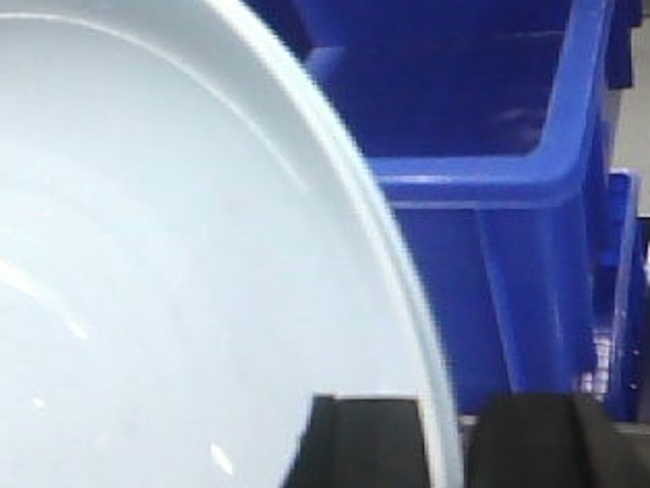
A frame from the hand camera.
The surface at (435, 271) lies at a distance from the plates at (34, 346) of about 12.7 in.
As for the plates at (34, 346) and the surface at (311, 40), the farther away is the surface at (311, 40).
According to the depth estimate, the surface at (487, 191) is 17.2 in from the camera.
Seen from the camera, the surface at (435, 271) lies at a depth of 19.2 in.
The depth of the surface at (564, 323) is 19.1 in.
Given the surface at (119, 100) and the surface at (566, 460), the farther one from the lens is the surface at (119, 100).
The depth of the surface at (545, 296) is 18.5 in.
